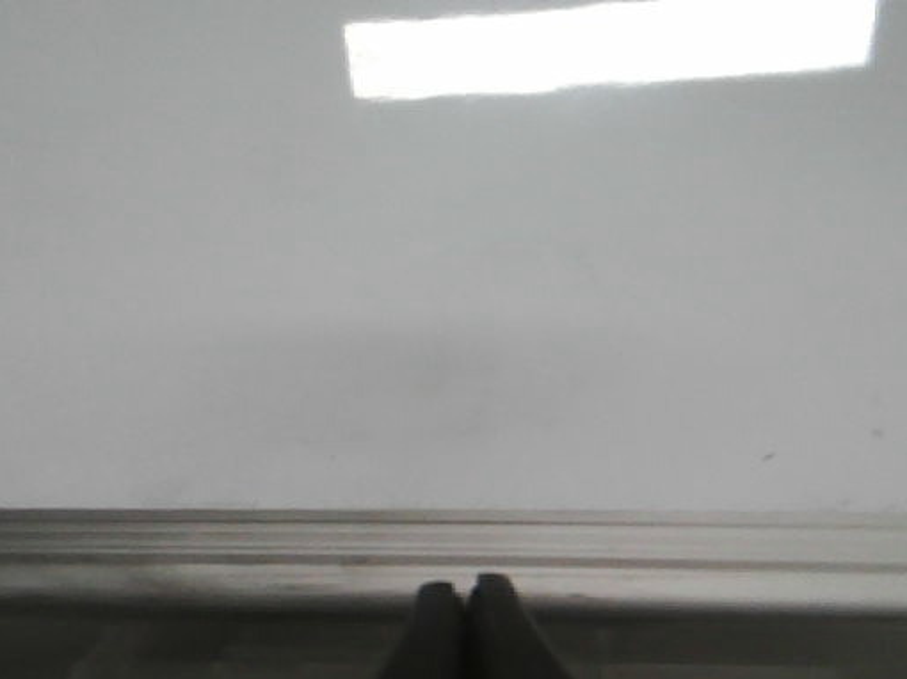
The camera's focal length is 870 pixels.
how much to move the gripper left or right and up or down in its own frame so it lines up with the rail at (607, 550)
Go 2.8 cm to the right and 2.0 cm down.
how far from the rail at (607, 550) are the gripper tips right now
Estimated at 7.0 cm.
